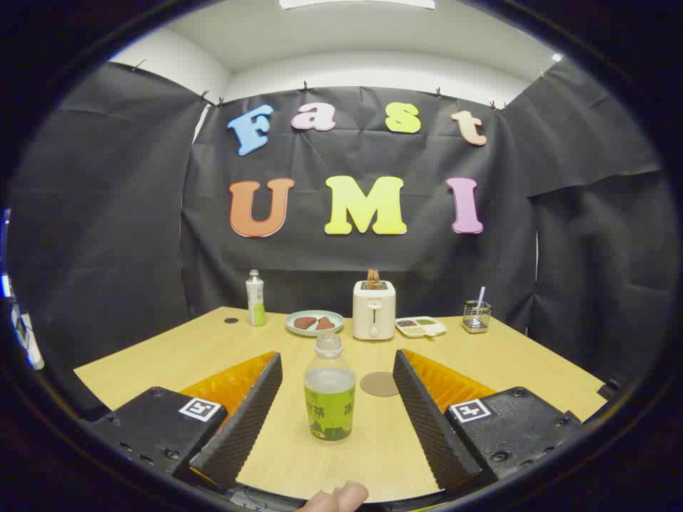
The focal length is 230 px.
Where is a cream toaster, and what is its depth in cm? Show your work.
Pixel: (373, 309)
Edges: (353, 309), (395, 310)
Size in pixels = √((395 − 353)² + (310 − 309)²) = 42 px
Real size ≈ 11.2 cm
Distance = focal length × real size / size in pixels = 230 × 11.2 / 42 = 61.3 cm
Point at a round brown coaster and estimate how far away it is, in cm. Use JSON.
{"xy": [380, 384], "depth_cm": 35.8}
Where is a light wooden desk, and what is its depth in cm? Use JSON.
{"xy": [181, 356], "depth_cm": 36.3}
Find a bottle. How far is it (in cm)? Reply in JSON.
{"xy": [329, 392], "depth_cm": 17.6}
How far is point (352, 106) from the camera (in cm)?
94.2
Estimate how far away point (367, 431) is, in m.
0.23
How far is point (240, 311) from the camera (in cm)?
79.8
